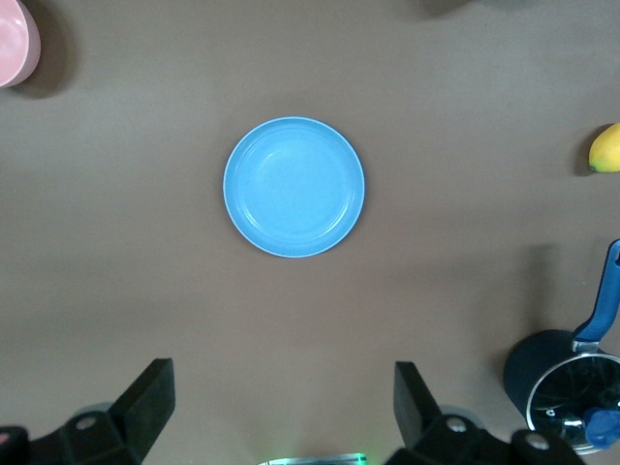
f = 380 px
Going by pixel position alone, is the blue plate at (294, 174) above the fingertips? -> Yes.
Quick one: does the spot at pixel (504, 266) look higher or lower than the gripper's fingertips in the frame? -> Higher.
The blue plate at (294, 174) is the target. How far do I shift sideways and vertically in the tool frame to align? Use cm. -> Left: 1.2 centimeters / up: 10.0 centimeters.
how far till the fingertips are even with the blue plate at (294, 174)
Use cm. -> 39.4 centimeters.
